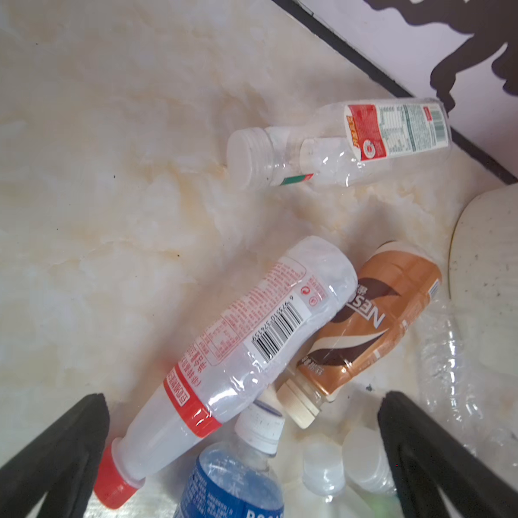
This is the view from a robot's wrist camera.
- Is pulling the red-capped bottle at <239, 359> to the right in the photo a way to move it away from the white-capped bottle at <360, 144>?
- No
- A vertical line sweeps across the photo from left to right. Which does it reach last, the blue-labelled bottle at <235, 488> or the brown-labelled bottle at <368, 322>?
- The brown-labelled bottle
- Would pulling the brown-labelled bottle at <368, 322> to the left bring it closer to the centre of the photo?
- Yes
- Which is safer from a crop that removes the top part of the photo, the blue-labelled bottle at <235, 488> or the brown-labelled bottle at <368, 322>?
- The blue-labelled bottle
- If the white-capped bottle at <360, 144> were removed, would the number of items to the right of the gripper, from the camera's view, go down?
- Yes
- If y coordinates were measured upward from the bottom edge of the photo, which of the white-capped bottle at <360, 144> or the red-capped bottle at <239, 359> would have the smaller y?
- The red-capped bottle
